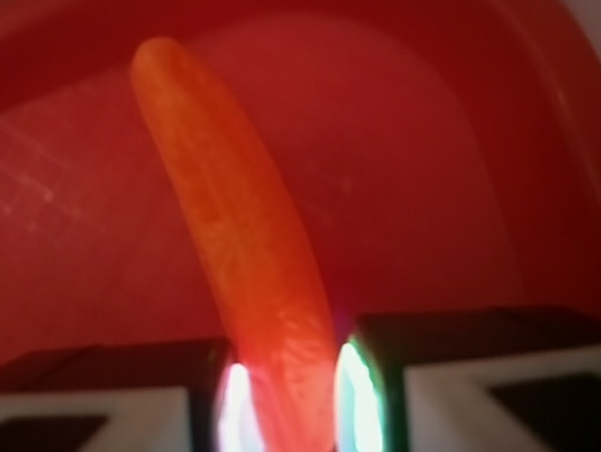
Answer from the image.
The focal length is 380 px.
Question: So how far away from us is the spot at pixel 45,62 in this picture (centimeters)? A rough figure will do.
Answer: 9

Question: What's the length of the vector from the spot at pixel 375,107 to the spot at pixel 251,50 (centimeters)? A rough figure will do.
Answer: 3

Question: i need the depth for the spot at pixel 195,41
In centimeters, please. A rough figure will do.
Answer: 9

Question: Report the point-to-point distance between the spot at pixel 195,41 and the spot at pixel 425,128. In centimeters, please. A rough figure will do.
Answer: 6

Question: In this picture, how far from the camera is the spot at pixel 251,50 (centimeters)? A rough figure will do.
Answer: 9

Question: What distance separates the spot at pixel 425,128 from the camera (centimeters)? A rough figure will do.
Answer: 9

Question: Give me the depth of the spot at pixel 120,100. In centimeters, please. A rough figure will do.
Answer: 9

